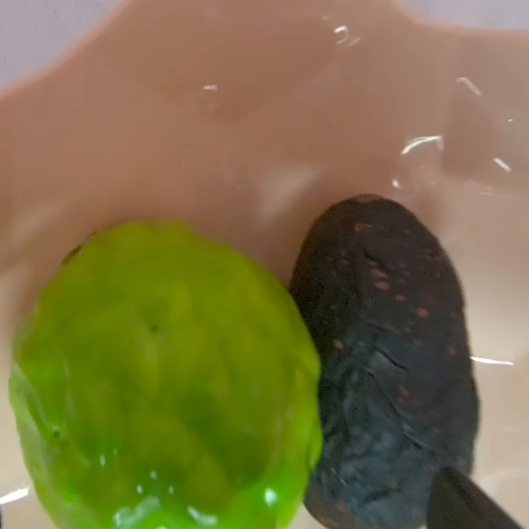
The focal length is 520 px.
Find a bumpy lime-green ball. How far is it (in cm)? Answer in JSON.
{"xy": [163, 402], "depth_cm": 10.6}
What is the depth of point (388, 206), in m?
0.143
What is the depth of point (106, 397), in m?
0.107
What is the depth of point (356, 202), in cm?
14.4
